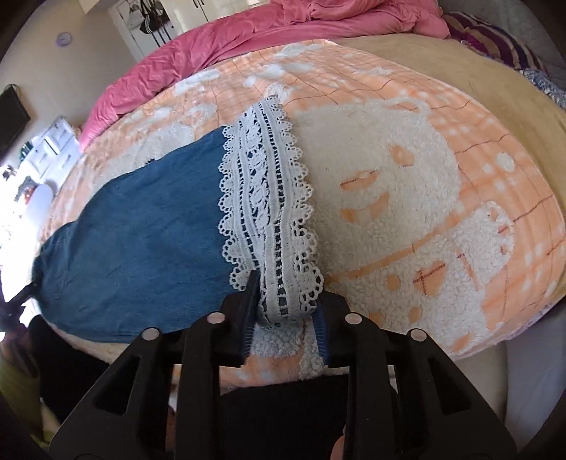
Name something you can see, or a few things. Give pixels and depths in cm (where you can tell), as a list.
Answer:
- denim leg (142, 241): 16.9 cm
- white lace hem (272, 198)

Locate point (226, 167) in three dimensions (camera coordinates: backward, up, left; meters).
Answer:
(-0.176, 0.050, 0.048)

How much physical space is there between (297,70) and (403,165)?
295 millimetres

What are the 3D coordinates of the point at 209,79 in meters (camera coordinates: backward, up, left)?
(-0.445, 0.376, 0.189)

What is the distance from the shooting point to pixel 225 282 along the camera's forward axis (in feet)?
0.42

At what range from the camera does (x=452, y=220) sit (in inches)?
4.28

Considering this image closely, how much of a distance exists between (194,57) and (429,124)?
2.799 feet

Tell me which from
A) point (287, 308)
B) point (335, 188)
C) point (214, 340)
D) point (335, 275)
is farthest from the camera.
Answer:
point (335, 188)

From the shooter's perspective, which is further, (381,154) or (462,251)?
(381,154)

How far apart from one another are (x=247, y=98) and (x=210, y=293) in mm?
294

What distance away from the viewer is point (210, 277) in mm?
134

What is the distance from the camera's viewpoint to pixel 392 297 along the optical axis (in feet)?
0.34

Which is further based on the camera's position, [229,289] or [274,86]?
[274,86]

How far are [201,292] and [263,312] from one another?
56 millimetres

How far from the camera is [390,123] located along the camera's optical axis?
0.17 metres

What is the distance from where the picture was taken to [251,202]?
0.14 metres

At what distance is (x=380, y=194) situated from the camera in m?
0.13

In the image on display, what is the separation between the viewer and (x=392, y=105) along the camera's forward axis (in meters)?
0.19
